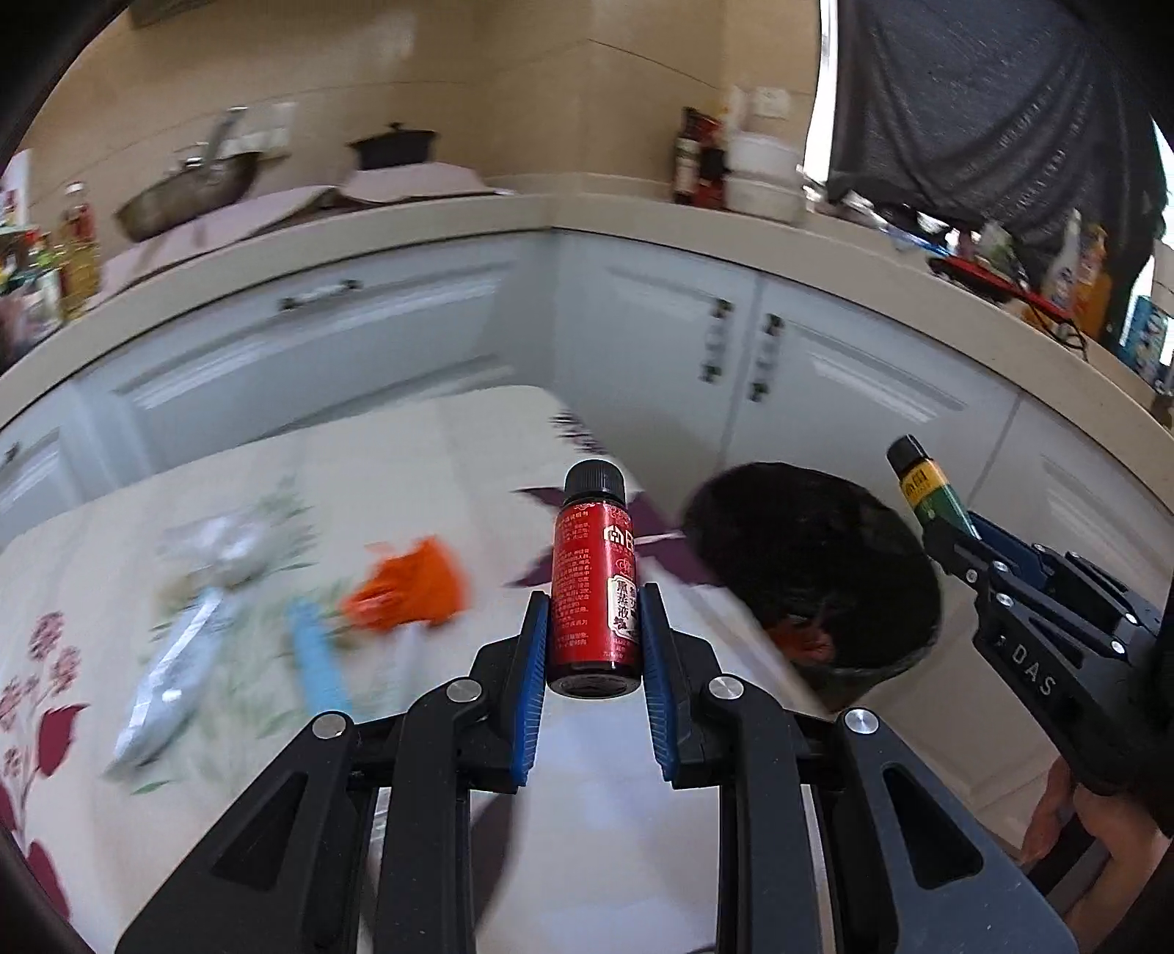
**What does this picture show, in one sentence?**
A black gripper with blue pads holds a small red bottle above a floral-covered table in a kitchen, while a second gripper holds a green and yellow bottle.

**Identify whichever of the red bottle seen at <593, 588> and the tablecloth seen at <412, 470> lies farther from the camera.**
the tablecloth

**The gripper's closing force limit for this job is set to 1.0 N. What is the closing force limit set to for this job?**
1.0 N

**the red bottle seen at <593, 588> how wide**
2.3 centimetres

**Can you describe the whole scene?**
Two grippers are at work in a kitchen, each holding a small bottle with a black cap. Below them is a table with a floral cover, scattered with an orange crumpled item, a light blue strip and clear plastic packaging, next to a black-lined bin. Pale cabinets and a counter holding a pan, a pot and various bottles run along the walls behind.

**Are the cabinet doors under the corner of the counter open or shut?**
The cabinet doors are shut.

